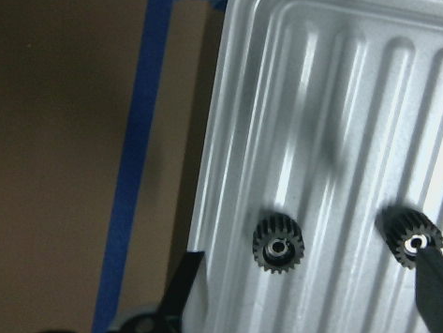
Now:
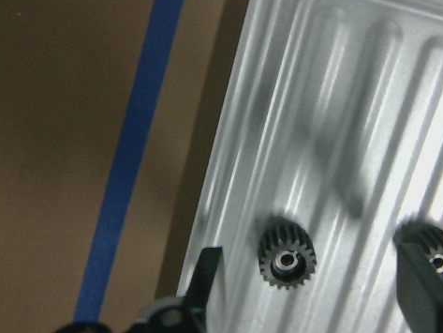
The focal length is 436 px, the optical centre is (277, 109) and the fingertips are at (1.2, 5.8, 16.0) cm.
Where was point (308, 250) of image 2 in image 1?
[295, 237]
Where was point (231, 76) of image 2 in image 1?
[215, 84]
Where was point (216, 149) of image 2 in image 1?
[207, 152]
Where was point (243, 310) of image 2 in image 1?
[244, 295]
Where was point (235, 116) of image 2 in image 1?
[221, 121]
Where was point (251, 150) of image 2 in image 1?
[239, 150]
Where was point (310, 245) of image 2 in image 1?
[298, 232]
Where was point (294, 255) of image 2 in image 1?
[283, 242]
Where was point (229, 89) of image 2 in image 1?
[214, 96]
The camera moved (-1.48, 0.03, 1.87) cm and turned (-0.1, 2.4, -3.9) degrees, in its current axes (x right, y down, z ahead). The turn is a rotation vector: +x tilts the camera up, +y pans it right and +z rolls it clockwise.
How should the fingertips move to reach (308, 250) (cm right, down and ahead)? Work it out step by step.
Match in image 1: (295, 237)
Lens distortion: small
Without the rotation = (295, 237) rotated by (0.1, -2.4, 3.9) degrees = (268, 236)
Parallax in x = 268 - 308 = -40 px
Pixels from centre = 268 - 277 = -9 px
Depth = (focal length * move right - pixels from centre * move ahead) / parallax = (436 * (-1.48) - (-9) * 1.87) / (-40) = (-645.28 - (-16.83)) / (-40) = -628.45 / (-40) = 15.7 cm
Right of the camera = (x - centre x) * depth / focal length = (308 - 277) * 15.7 / 436 = 1.1 cm
Down from the camera = (y - centre y) * depth / focal length = (250 - 109) * 15.7 / 436 = 5.1 cm
Offset = (right, down, depth) - fingertips = (1.1, 5.1, 15.7) - (1.2, 5.8, 16.0) = (-0.1, -0.7, -0.3) cm
Would closing now pinch that exact spot? yes
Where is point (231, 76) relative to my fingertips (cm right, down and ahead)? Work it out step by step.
Match in image 1: (215, 84)
Lens distortion: small
Without the rotation = (215, 84) rotated by (0.1, -2.4, 3.9) degrees = (198, 78)
Parallax in x = 198 - 231 = -33 px
Pixels from centre = 198 - 277 = -79 px
Depth = (focal length * move right - pixels from centre * move ahead) / parallax = (436 * (-1.48) - (-79) * 1.87) / (-33) = (-645.28 - (-147.73)) / (-33) = -497.55 / (-33) = 15.1 cm
Right of the camera = (x - centre x) * depth / focal length = (231 - 277) * 15.1 / 436 = -1.6 cm
Down from the camera = (y - centre y) * depth / focal length = (76 - 109) * 15.1 / 436 = -1.1 cm
Offset = (right, down, depth) - fingertips = (-1.6, -1.1, 15.1) - (1.2, 5.8, 16.0) = (-2.8, -6.9, -0.9) cm
Would closing now pinch that exact spot? no
